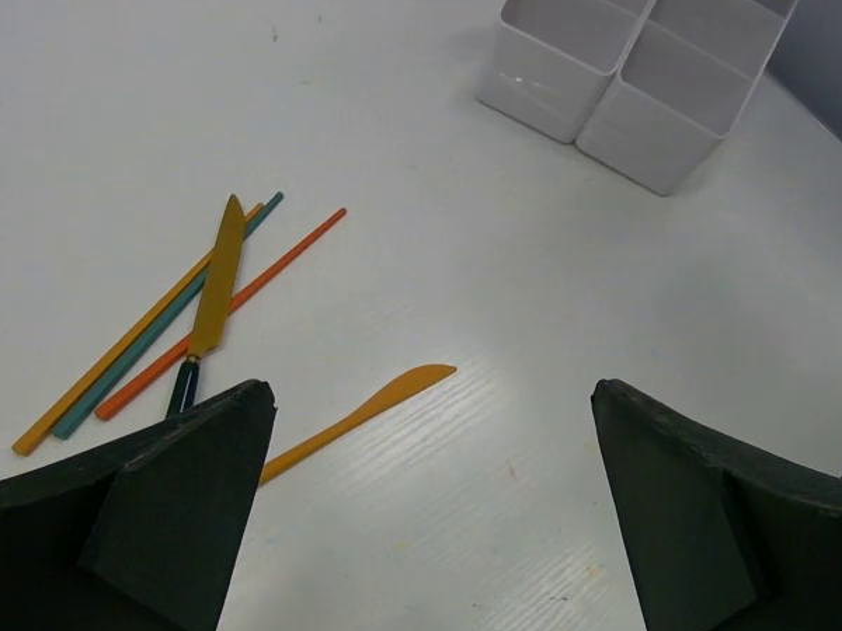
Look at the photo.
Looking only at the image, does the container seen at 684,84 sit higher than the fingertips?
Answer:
Yes.
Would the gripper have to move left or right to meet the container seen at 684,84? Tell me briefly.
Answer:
I'd say right.
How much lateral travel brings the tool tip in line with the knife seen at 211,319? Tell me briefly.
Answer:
About 12.8 centimeters left.
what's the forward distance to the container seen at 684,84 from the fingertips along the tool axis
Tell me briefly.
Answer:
Looks like 31.4 centimeters.
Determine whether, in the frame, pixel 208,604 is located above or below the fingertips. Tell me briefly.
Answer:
In the frame, pixel 208,604 is below the fingertips.
